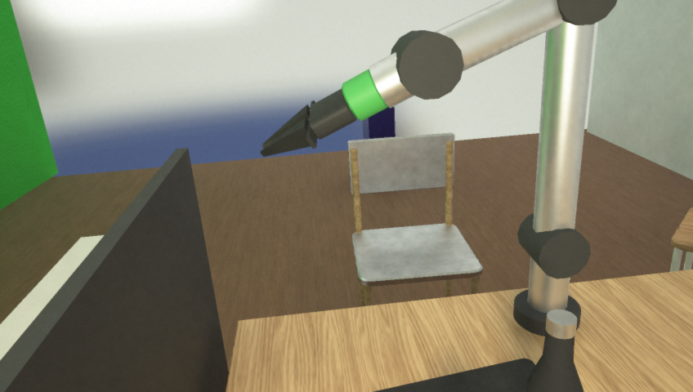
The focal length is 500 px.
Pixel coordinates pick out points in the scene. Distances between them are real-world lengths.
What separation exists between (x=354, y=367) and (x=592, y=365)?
0.380 m

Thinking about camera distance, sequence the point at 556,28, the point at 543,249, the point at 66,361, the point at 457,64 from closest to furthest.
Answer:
1. the point at 66,361
2. the point at 457,64
3. the point at 556,28
4. the point at 543,249

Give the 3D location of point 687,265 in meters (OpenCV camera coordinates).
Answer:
(1.488, 0.305, 2.201)

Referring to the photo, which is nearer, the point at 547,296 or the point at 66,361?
the point at 66,361

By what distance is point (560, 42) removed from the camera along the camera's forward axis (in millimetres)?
728

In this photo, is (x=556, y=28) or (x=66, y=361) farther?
(x=556, y=28)

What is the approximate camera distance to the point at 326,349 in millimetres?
882

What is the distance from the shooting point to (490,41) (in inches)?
26.94

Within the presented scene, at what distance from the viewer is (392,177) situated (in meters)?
2.032

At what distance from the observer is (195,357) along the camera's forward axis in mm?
783

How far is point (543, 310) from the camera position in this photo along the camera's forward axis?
0.882 meters

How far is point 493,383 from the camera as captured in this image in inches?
30.56

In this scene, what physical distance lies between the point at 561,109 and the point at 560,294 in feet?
1.056

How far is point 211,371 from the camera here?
0.879 m

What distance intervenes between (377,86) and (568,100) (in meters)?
0.292

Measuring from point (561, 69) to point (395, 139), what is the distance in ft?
4.085

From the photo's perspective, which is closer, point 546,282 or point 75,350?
point 75,350

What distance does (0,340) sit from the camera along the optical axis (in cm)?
123.4

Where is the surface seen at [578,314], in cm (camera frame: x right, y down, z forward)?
(40.3, 20.6, 87.5)

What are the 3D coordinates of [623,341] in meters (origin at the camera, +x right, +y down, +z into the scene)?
(0.467, 0.246, 0.850)

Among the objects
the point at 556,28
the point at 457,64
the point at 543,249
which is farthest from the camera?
the point at 543,249

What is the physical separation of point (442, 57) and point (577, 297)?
1.945ft

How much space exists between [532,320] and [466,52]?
48.1 cm
